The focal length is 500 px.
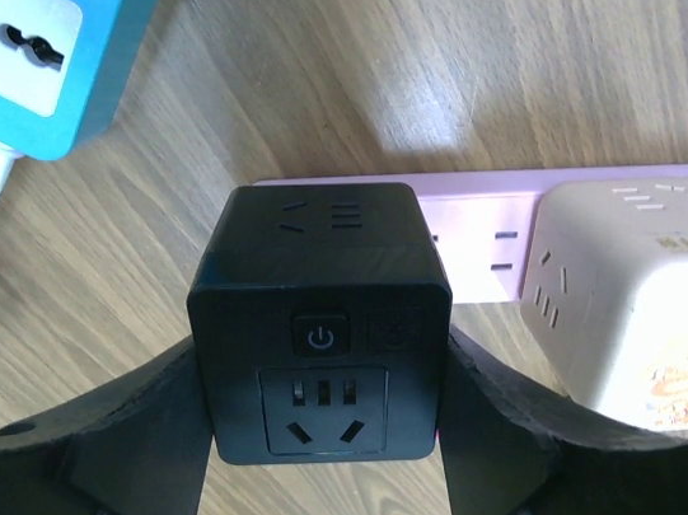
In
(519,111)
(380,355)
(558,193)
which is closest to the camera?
(380,355)

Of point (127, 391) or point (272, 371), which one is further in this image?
point (272, 371)

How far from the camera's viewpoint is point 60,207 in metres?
0.190

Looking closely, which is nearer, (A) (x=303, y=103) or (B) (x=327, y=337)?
(B) (x=327, y=337)

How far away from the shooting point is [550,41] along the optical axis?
0.558 ft

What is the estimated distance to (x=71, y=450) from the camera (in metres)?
0.067

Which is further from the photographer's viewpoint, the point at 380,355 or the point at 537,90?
the point at 537,90

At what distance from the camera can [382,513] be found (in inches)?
11.47

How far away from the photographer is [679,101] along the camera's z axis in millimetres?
182

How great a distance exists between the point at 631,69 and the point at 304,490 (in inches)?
9.97

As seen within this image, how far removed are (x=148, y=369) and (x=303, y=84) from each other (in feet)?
0.362

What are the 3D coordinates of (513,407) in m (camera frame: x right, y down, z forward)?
(0.028, 0.025, 0.082)

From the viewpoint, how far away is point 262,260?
0.377 ft

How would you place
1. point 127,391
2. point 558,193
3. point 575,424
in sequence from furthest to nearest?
point 558,193
point 127,391
point 575,424

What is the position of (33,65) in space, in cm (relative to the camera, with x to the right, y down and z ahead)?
(-8.5, -5.3, 13.7)

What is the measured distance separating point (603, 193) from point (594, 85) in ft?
0.165

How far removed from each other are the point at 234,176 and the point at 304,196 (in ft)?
0.180

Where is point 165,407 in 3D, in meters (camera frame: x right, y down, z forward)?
(-0.036, 0.030, 0.100)

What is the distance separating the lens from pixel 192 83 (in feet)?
0.561

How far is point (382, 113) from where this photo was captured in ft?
0.588

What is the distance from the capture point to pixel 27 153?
5.83 inches

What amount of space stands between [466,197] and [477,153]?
0.030 m

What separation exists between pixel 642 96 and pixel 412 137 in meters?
0.084
